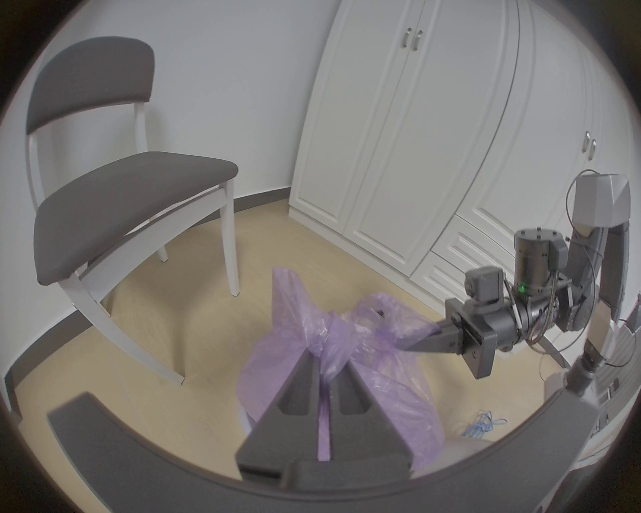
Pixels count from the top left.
Where along the depth axis is the spot at pixel <173, 216>, counting from the camera? Roughly is fine.
=> 22 centimetres from the camera.
Where along the depth axis is the spot at pixel <248, 181>, counting from the camera? Roughly is fine.
=> 94 centimetres from the camera.
Where along the depth axis is the spot at pixel <293, 151>, counting from the camera? Roughly is fine.
=> 107 centimetres from the camera.
Where along the depth axis is the spot at pixel <364, 163>, counting from the camera? Roughly is fine.
=> 68 centimetres from the camera.
